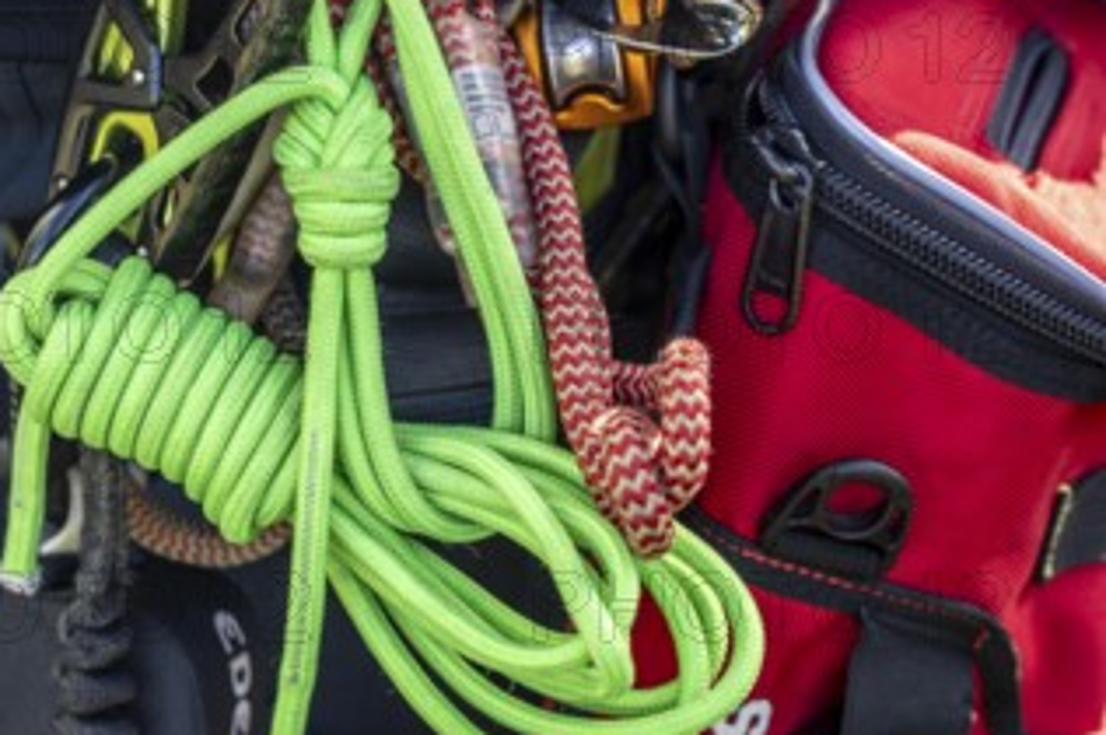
- the zipper pull - width: 1.1 centimeters.
- the knot in green rope at pixel [341, 176] - width: 2.2 centimeters.
- viewer distance to the zipper pull: 85.0 centimeters.
- the knot in green rope at pixel [341, 176] overall length: 3.7 centimeters.
- camera-to-knot in green rope at pixel [341, 176] distance: 79.8 centimeters.
